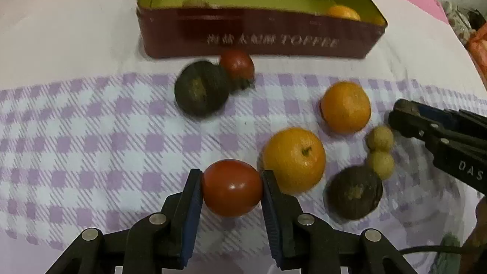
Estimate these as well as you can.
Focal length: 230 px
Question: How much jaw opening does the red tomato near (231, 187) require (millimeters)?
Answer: 29 millimeters

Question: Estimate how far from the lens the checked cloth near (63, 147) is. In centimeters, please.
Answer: 13.6 centimeters

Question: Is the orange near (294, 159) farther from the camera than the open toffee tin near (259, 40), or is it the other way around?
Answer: the open toffee tin

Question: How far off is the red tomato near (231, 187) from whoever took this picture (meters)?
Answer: 0.102 meters

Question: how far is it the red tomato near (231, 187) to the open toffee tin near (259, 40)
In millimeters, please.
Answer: 124 millimeters

